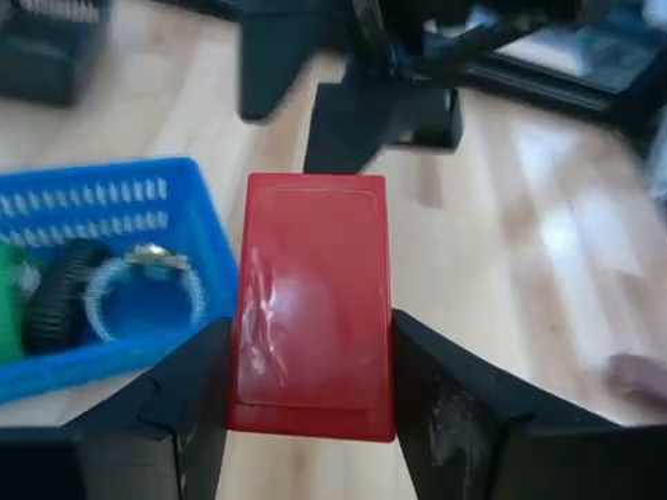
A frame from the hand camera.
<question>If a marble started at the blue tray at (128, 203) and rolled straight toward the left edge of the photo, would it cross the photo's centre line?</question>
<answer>no</answer>
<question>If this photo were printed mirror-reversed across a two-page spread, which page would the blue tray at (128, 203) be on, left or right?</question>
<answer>right</answer>
